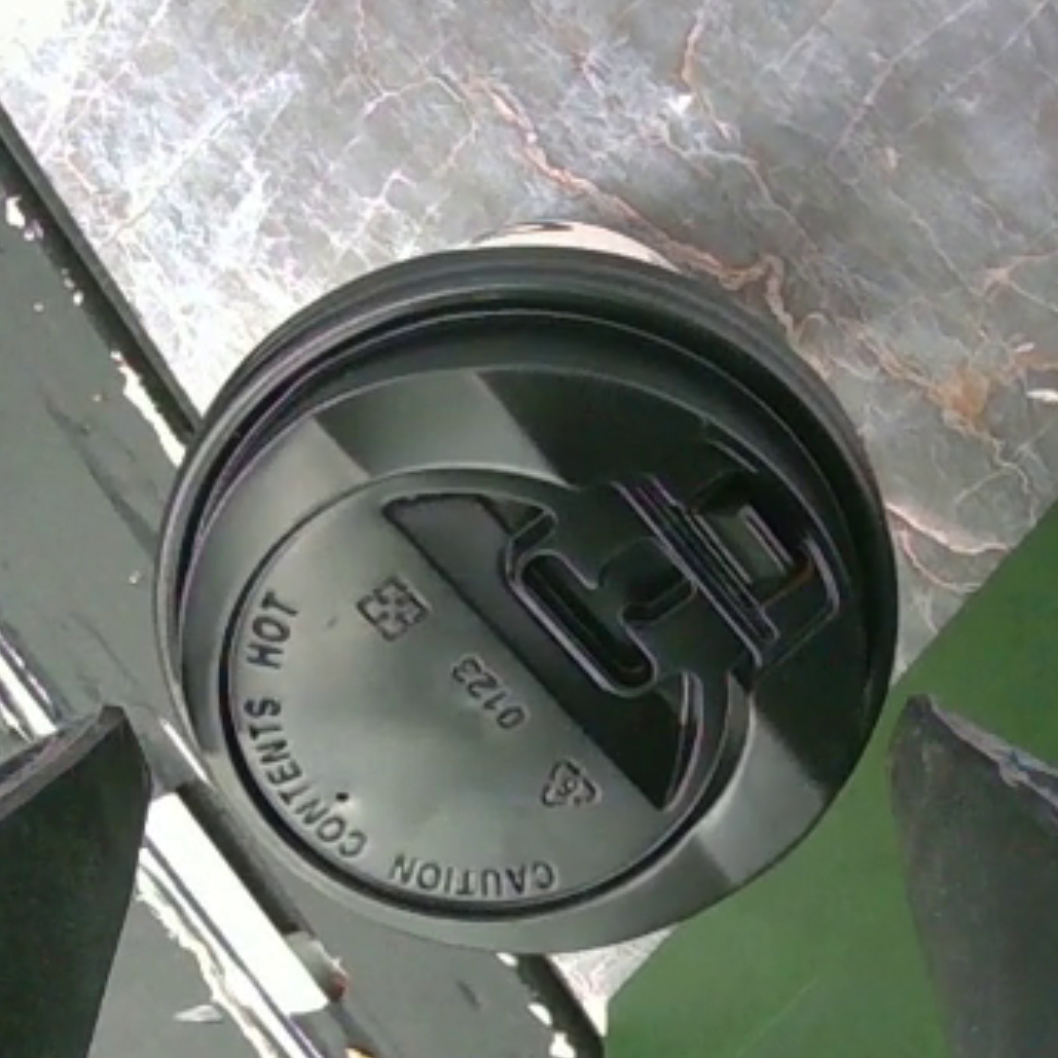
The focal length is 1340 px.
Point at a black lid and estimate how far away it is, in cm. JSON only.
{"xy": [529, 572], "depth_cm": 14.5}
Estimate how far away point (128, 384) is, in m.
0.263
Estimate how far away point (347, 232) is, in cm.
24.9
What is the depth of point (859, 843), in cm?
26.3
